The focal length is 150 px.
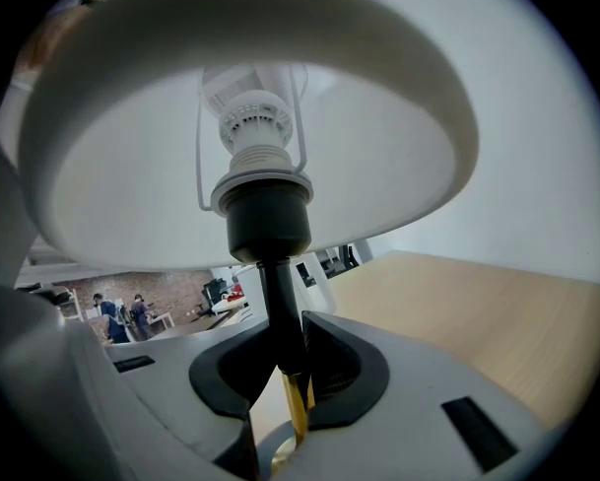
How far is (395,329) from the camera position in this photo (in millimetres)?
317

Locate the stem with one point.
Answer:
[280, 311]

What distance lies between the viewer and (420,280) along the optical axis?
1.529 ft

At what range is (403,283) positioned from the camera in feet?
1.686

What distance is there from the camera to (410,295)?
41.9 cm

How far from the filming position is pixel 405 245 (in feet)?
2.298

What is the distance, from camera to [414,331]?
27.4 centimetres
